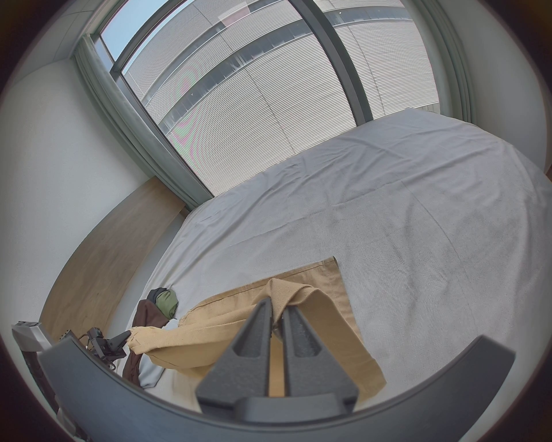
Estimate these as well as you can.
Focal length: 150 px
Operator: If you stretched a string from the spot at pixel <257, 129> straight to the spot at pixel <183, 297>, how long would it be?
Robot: 1.054 metres
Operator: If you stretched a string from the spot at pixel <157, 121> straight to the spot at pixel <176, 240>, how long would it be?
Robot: 0.986 metres
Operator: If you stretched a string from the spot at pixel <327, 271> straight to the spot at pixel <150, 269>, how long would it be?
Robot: 1.109 metres
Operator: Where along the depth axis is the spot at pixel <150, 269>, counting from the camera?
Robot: 0.797 metres
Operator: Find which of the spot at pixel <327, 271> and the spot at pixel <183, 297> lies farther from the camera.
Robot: the spot at pixel <183, 297>
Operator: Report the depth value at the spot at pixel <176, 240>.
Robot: 0.927 metres
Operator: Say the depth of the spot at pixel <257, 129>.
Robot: 0.937 metres
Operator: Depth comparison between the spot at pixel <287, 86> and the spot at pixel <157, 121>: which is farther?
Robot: the spot at pixel <157, 121>
